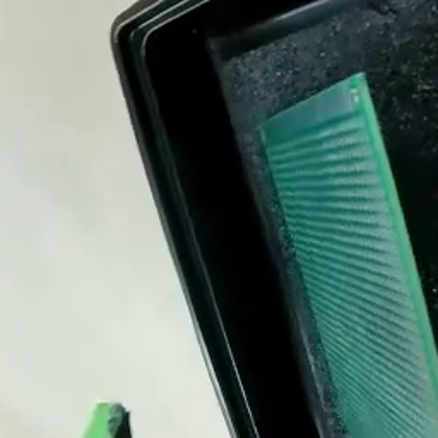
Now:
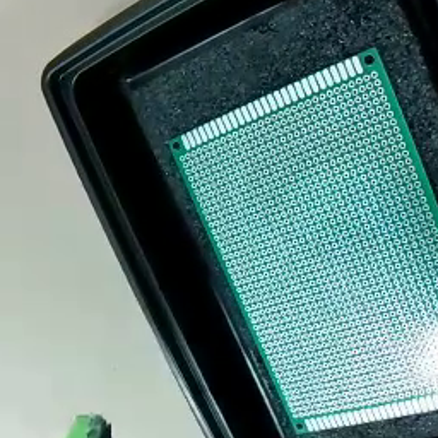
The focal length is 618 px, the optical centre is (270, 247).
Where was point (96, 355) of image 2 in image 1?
[172, 325]
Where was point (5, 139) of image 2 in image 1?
[106, 82]
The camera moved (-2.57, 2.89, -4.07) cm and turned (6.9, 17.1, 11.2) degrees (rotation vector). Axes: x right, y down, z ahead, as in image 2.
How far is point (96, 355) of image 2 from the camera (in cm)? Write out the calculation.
Same point in image 1: (172, 325)
Lens distortion: too large to triangulate
Depth by eye ≈ 27.2 cm
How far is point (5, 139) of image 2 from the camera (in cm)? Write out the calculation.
Same point in image 1: (106, 82)
Lens distortion: too large to triangulate
Depth by eye ≈ 25.1 cm
